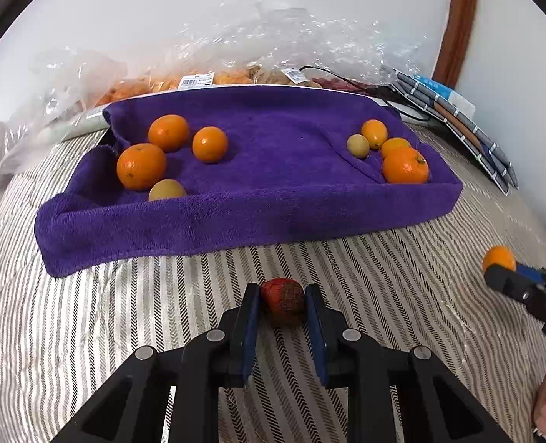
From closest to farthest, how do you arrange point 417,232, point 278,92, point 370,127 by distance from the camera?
point 417,232 < point 370,127 < point 278,92

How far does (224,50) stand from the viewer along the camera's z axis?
12.93 inches

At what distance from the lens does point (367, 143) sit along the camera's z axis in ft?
0.710

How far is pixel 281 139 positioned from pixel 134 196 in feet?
0.499

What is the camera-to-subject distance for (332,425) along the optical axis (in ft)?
0.261

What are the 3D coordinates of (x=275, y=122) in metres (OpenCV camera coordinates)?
(0.002, -0.115, 0.259)

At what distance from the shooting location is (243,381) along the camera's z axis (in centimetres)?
6.3

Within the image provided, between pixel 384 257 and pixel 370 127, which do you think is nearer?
pixel 384 257

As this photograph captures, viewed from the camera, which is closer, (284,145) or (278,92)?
(284,145)

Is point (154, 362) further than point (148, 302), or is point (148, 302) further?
point (148, 302)

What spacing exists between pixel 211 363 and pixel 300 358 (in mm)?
57

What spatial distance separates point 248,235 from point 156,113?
21.4 cm

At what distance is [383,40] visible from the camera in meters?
0.356

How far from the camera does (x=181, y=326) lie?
0.111 metres

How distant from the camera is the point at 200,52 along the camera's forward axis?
1.050 ft

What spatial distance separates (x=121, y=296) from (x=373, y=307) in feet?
0.505

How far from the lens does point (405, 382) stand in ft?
0.188

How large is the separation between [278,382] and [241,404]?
0.072ft

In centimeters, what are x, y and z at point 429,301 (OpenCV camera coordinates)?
(10.7, 5.4, 12.9)

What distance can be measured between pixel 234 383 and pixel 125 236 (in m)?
0.106

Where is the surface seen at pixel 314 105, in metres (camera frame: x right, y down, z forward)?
(0.053, -0.155, 0.285)

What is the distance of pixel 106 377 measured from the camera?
3.22 inches

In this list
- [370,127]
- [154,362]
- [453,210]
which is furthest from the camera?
[370,127]
